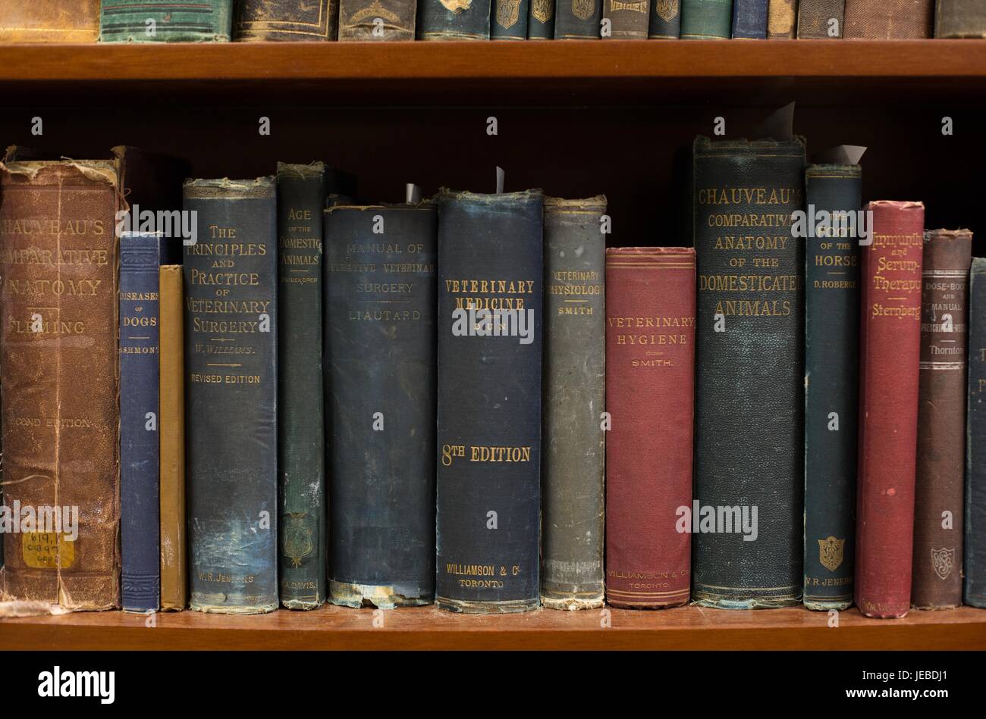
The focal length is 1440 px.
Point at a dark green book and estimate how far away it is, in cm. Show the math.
Pixel: (748, 373)
Edge pixels: (748, 145), (748, 606)
Size in the image = 606 - 145 = 461 px
True size ≈ 23.8 cm
Distance = focal length · true size / size in the image = 1440 · 23.8 / 461 = 74.3 cm
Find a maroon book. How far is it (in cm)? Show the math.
Pixel: (888, 407)
Edge pixels: (883, 617), (894, 203)
Size in the image = √((894 - 883)² + (617 - 203)²) = 414 px
True size ≈ 20.8 cm
Distance = focal length · true size / size in the image = 1440 · 20.8 / 414 = 72.3 cm
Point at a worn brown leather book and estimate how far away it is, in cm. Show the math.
Pixel: (940, 422)
Edge pixels: (935, 608), (946, 229)
Size in the image = √((946 - 935)² + (608 - 229)²) = 379 px
True size ≈ 19.5 cm
Distance = focal length · true size / size in the image = 1440 · 19.5 / 379 = 74.1 cm
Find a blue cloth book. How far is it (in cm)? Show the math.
Pixel: (140, 422)
Edge pixels: (137, 232), (140, 611)
Size in the image = √((140 - 137)² + (611 - 232)²) = 379 px
True size ≈ 19.3 cm
Distance = focal length · true size / size in the image = 1440 · 19.3 / 379 = 73.3 cm
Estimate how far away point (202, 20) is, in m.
0.716
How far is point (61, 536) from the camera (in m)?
0.737
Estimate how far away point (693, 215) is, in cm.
74.5
